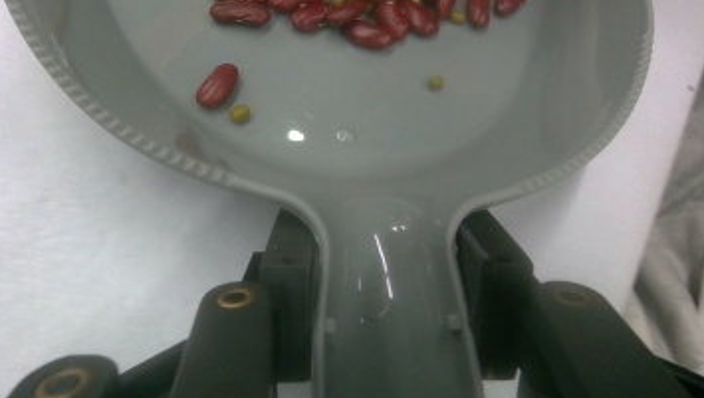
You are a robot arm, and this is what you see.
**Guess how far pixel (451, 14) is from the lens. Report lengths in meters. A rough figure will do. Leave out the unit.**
0.14

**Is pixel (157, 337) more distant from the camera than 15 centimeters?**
No.

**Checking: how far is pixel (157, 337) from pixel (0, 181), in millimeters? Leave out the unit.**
58

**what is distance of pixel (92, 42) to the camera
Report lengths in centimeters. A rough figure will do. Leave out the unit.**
9

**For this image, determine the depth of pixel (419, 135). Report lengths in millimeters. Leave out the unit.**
123

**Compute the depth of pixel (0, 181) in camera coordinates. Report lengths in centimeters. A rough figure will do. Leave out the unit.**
11

